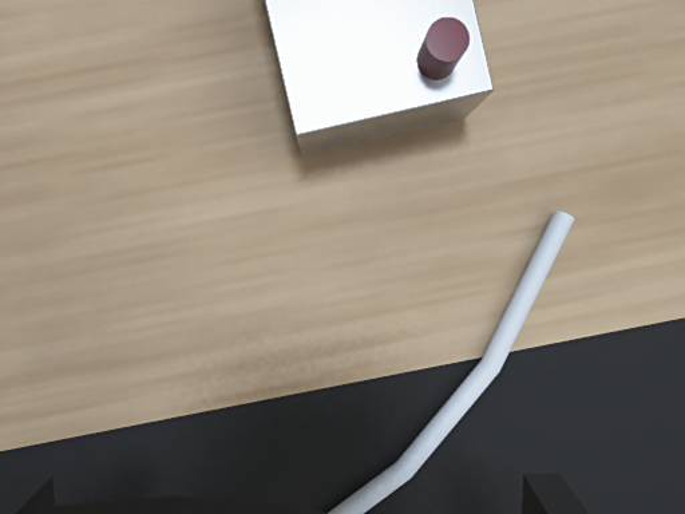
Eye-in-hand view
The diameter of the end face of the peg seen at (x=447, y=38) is 1.1 cm.
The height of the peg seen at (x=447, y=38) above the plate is 1.5 cm.
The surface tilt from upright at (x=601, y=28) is 90 degrees.
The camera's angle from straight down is 1 degree.
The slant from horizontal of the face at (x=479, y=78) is 0 degrees.
